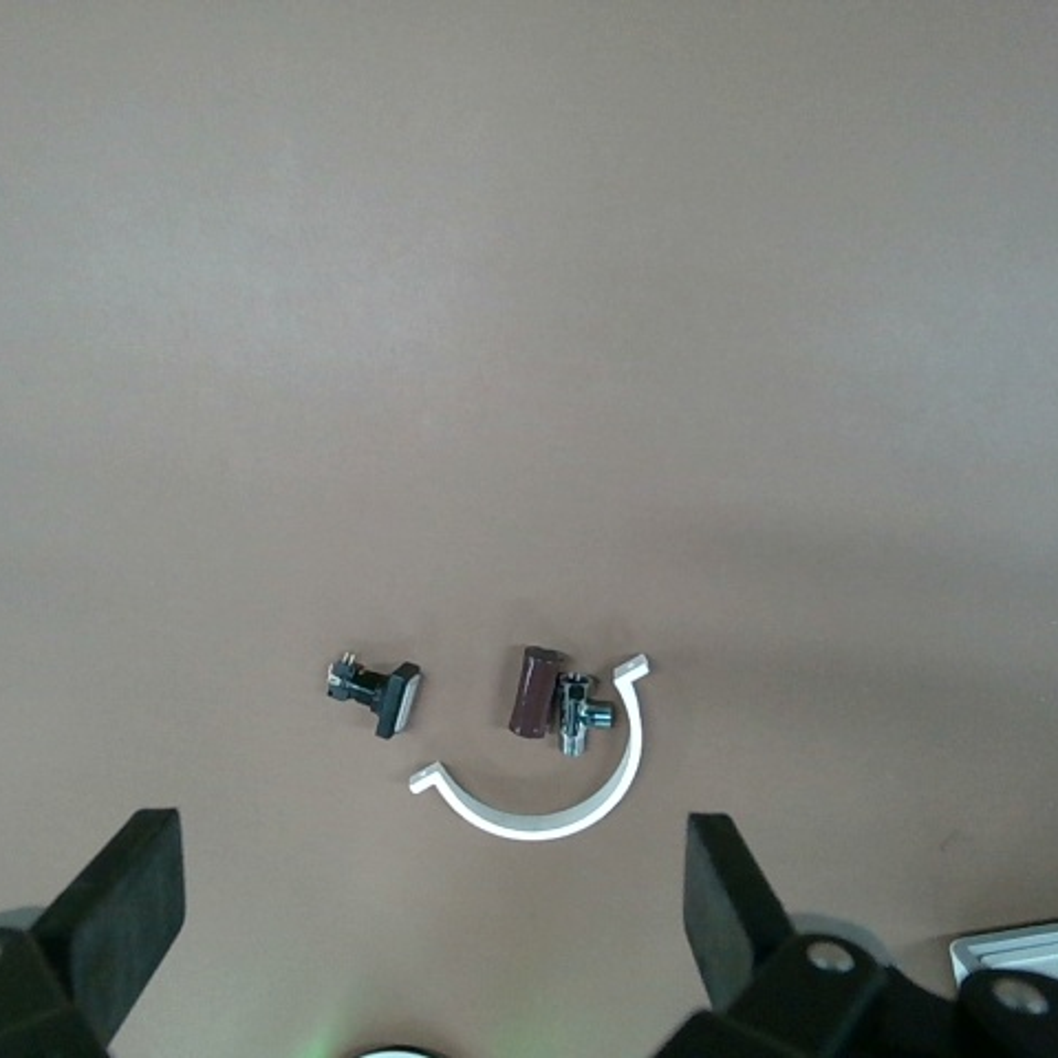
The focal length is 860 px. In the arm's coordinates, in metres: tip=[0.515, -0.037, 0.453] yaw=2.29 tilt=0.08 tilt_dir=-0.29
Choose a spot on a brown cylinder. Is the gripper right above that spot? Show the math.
Brown cylinder: at (541, 666)
Going straight down, the gripper lands at: (517, 541)
Error right in the image ≈ 0.016 m
Error up in the image ≈ -0.087 m
Image right, in the arm's axes = (cos(yaw), sin(yaw)) = (cos(2.29), sin(2.29)) = (-0.659, 0.752)
Image up, in the arm's axes = (-sin(yaw), cos(yaw)) = (-0.752, -0.659)
Move = error right · image right + error up · image up = 0.016 · (-0.659, 0.752) + (-0.087) · (-0.752, -0.659) = (0.055, 0.069) m
Goal = tip + move = (0.515, -0.037) + (0.055, 0.069) = (0.570, 0.032) m
Distance to move = √(0.055² + 0.069²) = 0.088 m
Lined up (within 0.02 m)? 0.088 ≥ 0.02, so no
